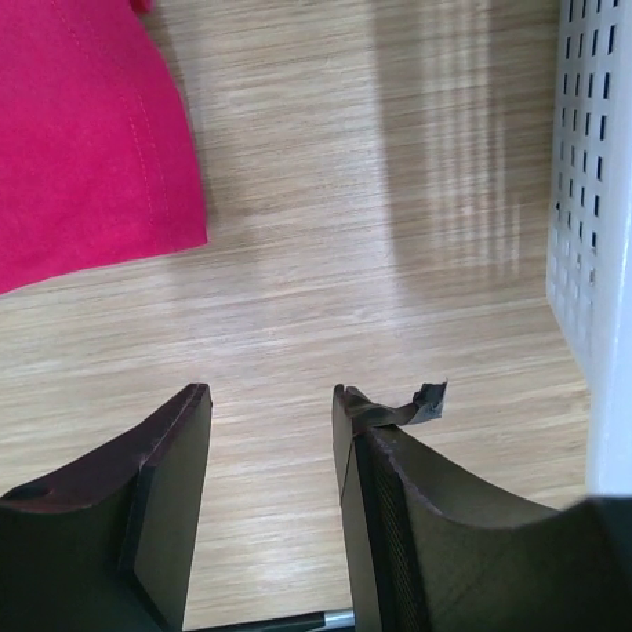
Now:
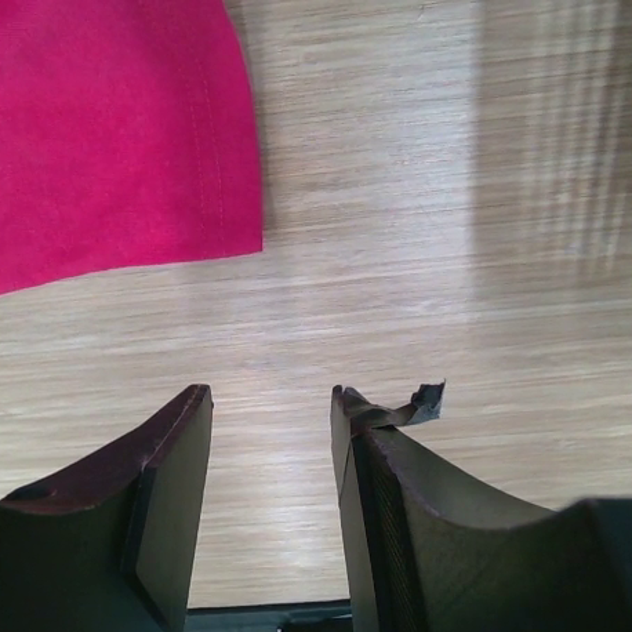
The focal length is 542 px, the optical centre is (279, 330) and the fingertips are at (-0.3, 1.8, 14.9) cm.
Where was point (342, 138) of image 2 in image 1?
[270, 168]
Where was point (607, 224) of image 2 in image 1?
[508, 232]
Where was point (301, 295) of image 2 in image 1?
[245, 311]
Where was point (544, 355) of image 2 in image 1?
[470, 354]
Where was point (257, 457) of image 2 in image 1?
[217, 470]
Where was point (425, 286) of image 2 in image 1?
[356, 296]
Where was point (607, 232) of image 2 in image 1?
[509, 239]
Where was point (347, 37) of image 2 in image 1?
[266, 83]
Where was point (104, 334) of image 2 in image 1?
[66, 358]
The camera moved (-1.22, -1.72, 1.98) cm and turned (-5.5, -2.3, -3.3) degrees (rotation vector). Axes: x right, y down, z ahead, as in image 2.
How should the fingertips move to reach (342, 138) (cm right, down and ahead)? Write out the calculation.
Same point in image 1: (270, 168)
Lens distortion: small
Without the rotation = (270, 168) rotated by (5.5, 2.3, 3.3) degrees = (303, 110)
Shift in x = 303 - 342 = -39 px
Pixels from centre = 303 - 279 = 24 px
Depth = (focal length × move right - pixels from centre × move ahead) / shift = (542 × (-1.22) - 24 × 1.98) / (-39) = (-661.24 - 47.52) / (-39) = -708.76 / (-39) = 18.2 cm
Right of the camera = (x - centre x) × depth / focal length = (342 - 279) × 18.2 / 542 = 2.1 cm
Down from the camera = (y - centre y) × depth / focal length = (138 - 330) × 18.2 / 542 = -6.4 cm
From the fingertips = (right, down, depth) - fingertips = (2.1, -6.4, 18.2) - (-0.3, 1.8, 14.9) = (2.4, -8.2, 3.3) cm
Between the fingers? no
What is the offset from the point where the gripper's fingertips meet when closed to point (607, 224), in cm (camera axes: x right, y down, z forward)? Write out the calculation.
Same point in image 1: (508, 232)
Lens distortion: small
Without the rotation = (508, 232) rotated by (5.5, 2.3, 3.3) degrees = (546, 189)
Shift in x = 546 - 607 = -61 px
Pixels from centre = 546 - 279 = 267 px
Depth = (focal length × move right - pixels from centre × move ahead) / shift = (542 × (-1.22) - 267 × 1.98) / (-61) = (-661.24 - 528.66) / (-61) = -1189.9 / (-61) = 19.5 cm
Right of the camera ≈ 12.0 cm
Down from the camera ≈ -3.9 cm
From the fingertips = (right, down, depth) - fingertips = (12.0, -3.9, 19.5) - (-0.3, 1.8, 14.9) = (12.3, -5.7, 4.6) cm
Between the fingers? no
